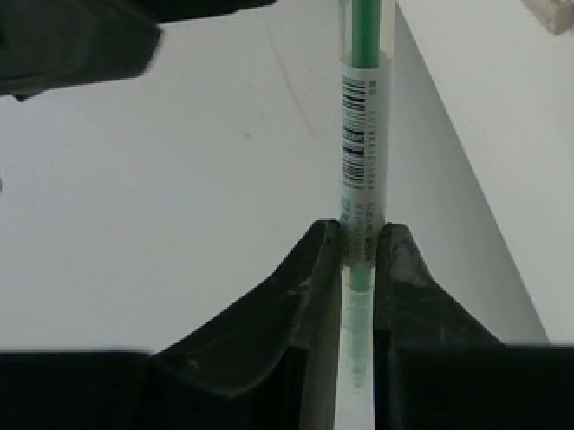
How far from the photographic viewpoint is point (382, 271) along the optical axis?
114 mm

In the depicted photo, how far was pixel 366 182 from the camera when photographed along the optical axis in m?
0.132

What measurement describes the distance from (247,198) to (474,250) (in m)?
0.258

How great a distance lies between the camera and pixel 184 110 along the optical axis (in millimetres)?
816

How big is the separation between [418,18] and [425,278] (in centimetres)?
60.4

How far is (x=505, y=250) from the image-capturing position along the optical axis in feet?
2.323

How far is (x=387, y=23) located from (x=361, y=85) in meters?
0.012

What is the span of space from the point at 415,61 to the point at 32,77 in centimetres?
69.0

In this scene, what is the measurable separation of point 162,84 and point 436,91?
0.327m

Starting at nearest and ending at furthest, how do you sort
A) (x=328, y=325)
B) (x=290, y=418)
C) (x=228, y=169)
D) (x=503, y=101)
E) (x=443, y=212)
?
1. (x=290, y=418)
2. (x=328, y=325)
3. (x=503, y=101)
4. (x=443, y=212)
5. (x=228, y=169)

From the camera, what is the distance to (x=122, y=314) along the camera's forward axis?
29.78 inches

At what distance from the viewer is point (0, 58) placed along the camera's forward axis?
14.2 cm

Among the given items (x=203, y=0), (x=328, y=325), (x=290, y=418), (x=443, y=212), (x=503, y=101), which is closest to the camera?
(x=290, y=418)

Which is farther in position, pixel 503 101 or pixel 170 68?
pixel 170 68

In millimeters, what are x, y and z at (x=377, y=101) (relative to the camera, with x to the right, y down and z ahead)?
(17, -21, 122)

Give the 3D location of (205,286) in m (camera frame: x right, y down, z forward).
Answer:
(-0.085, 0.076, 0.753)

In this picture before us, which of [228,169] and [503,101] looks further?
[228,169]

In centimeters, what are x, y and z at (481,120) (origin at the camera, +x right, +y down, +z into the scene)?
(17.3, -8.4, 58.5)

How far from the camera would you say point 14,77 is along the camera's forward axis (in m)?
0.143

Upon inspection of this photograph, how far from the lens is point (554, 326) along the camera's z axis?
0.579 metres

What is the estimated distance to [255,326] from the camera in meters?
0.092

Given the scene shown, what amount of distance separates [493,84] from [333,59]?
316mm

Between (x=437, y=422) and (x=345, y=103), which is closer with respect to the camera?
(x=437, y=422)
